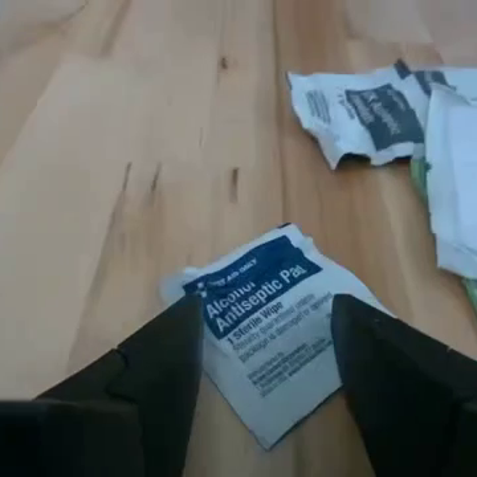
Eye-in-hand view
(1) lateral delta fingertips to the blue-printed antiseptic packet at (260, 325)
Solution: left 0.2 cm
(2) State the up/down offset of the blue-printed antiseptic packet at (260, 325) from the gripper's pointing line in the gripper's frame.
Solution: down 0.4 cm
